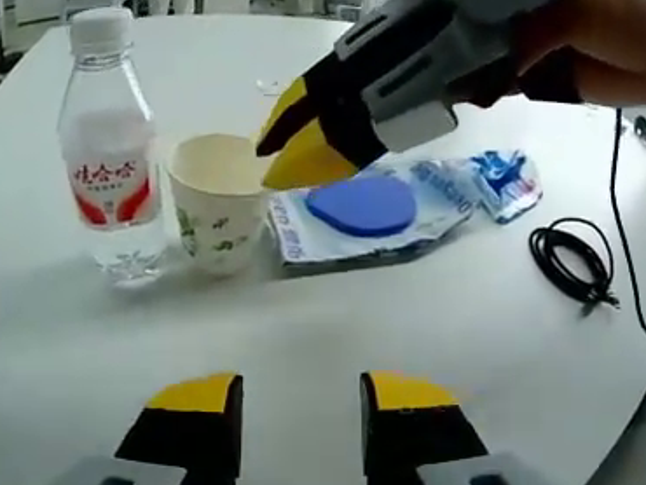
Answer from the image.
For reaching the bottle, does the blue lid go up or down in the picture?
Up
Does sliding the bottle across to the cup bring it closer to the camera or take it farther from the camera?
Farther
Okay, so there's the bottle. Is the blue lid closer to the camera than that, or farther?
Farther
